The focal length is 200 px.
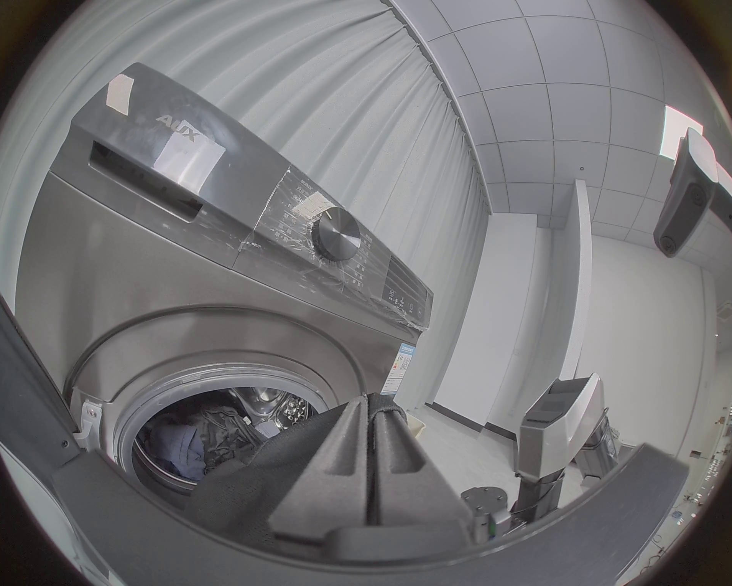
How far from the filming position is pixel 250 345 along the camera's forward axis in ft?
0.613

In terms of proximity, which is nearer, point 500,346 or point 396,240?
point 396,240

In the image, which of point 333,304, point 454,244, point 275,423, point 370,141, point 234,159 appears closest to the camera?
point 234,159

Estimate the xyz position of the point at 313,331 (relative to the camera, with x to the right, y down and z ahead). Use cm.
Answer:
(-6.4, 4.6, 23.5)

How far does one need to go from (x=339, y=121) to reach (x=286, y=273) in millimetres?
921

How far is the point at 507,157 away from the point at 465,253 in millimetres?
1318

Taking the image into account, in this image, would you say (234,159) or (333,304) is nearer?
(234,159)

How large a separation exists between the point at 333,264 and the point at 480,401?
2.508 meters

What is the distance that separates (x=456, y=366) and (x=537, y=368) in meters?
1.026

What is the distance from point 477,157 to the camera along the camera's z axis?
1.930 m

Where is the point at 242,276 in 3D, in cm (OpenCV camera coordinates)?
(-11.0, -1.5, 16.1)

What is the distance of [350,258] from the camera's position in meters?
0.219

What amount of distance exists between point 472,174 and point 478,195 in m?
0.331

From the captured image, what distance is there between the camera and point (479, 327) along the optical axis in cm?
220.6

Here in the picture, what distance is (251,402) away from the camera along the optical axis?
0.460 m

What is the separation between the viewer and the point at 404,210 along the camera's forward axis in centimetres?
111.8

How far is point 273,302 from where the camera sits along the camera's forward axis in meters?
0.186

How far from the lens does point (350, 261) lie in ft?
0.786

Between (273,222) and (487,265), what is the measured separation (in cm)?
284.4

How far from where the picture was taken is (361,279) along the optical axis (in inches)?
10.07

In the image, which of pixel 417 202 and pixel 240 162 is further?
pixel 417 202

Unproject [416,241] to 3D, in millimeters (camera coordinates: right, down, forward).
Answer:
(330, -331, 1250)

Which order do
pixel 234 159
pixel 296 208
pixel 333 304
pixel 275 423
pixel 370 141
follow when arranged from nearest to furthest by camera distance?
pixel 234 159
pixel 296 208
pixel 333 304
pixel 275 423
pixel 370 141
